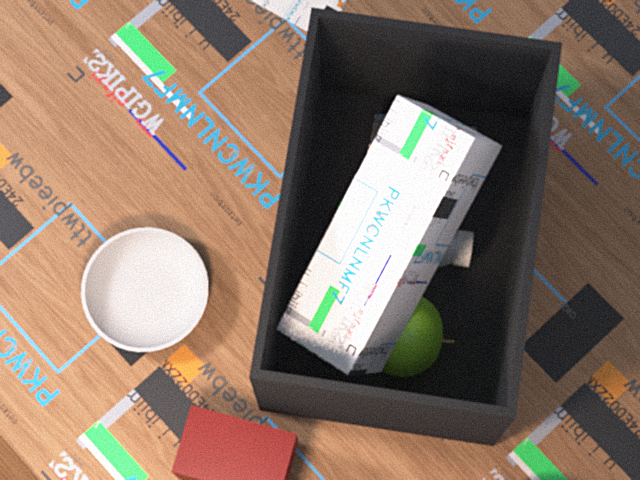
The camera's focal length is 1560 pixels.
**Question:** Compute the depth of the bowl at <144, 289> in camera coordinates. Roughly is fine. Answer in a sentence.
**Answer:** The range from the camera to the bowl at <144, 289> is 4 ft.

**Question:** Are the camera and the block at <232, 449> more than 2.8 ft apart?
**Answer:** yes

**Question:** From the camera, how far is the box at <388, 237>? Roughly is fine. Answer in a sentence.
**Answer:** Judging by eye, the box at <388, 237> is 4 ft from the camera.

**Question:** Say how far the point at <397, 52> is from the bowl at <144, 289>. Roughly is fine. Answer in a sentence.
**Answer:** The vector from the point at <397, 52> to the bowl at <144, 289> has a length of 1 ft.

**Question:** depth of the point at <397, 52>
Roughly is fine. Tell me briefly.
**Answer:** The depth of the point at <397, 52> is 4 ft.

**Question:** Which of these is closer to the viewer: the point at <282, 235> or the point at <320, 162>? Answer in a sentence.
**Answer:** Between the point at <282, 235> and the point at <320, 162>, the lens is nearest to the point at <282, 235>.

**Question:** Is the point at <410, 25> out past 7 ft from the camera?
**Answer:** no

**Question:** please estimate depth for the point at <338, 362>
Roughly is fine. Answer in a sentence.
**Answer:** The point at <338, 362> lies at roughly 4 ft from the camera.

